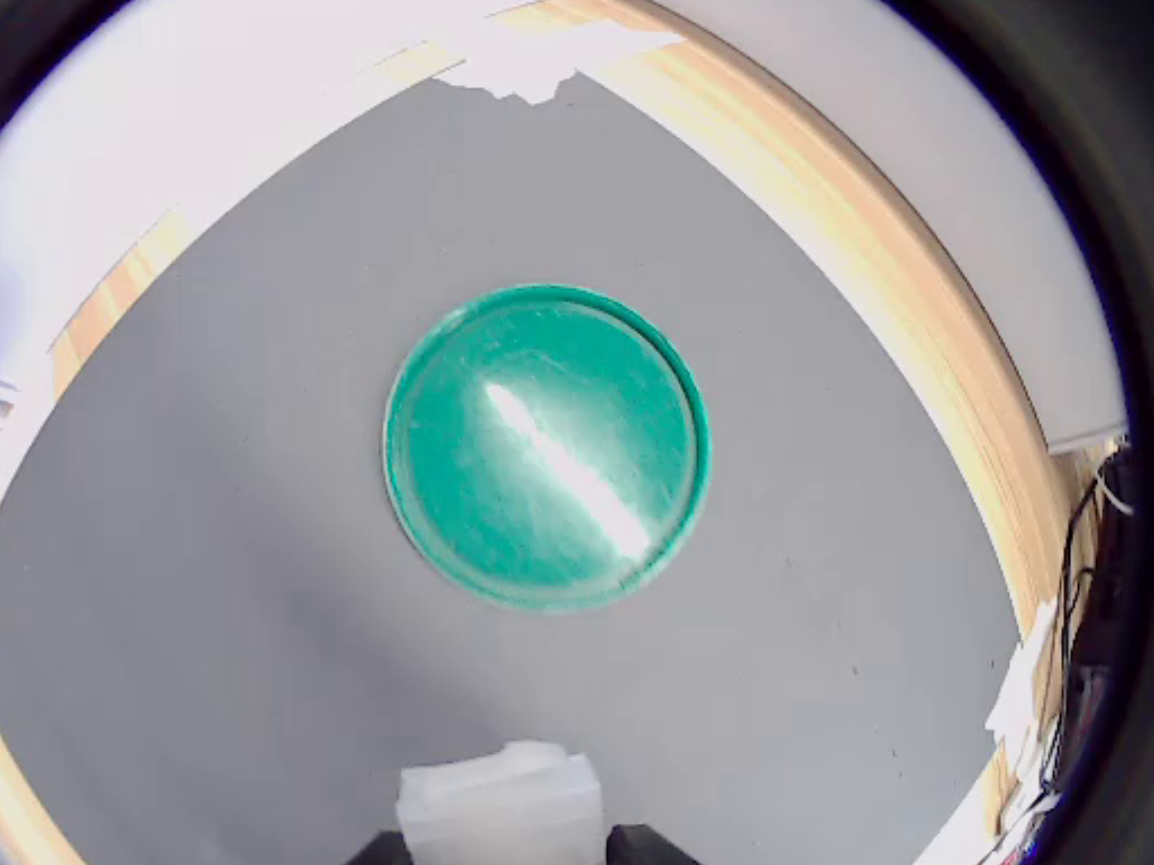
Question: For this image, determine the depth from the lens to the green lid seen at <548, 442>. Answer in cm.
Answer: ~17cm

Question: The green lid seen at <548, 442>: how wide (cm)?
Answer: ~9cm

